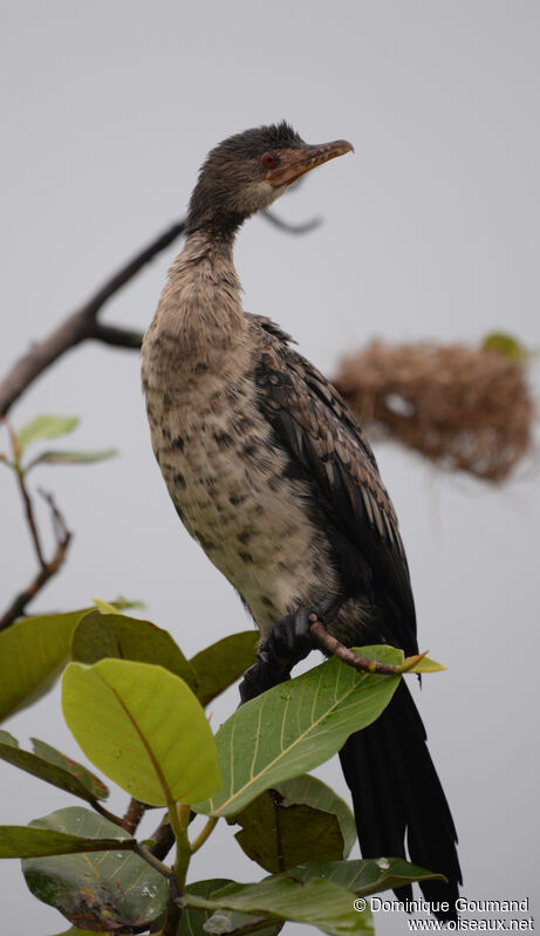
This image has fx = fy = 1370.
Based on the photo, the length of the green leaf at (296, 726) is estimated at 11.7 centimeters.
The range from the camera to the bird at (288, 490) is 80.0 centimeters.
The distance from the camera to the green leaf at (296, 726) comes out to 62.5 centimeters.
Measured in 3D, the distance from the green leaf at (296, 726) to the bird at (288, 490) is 20.4 centimeters.
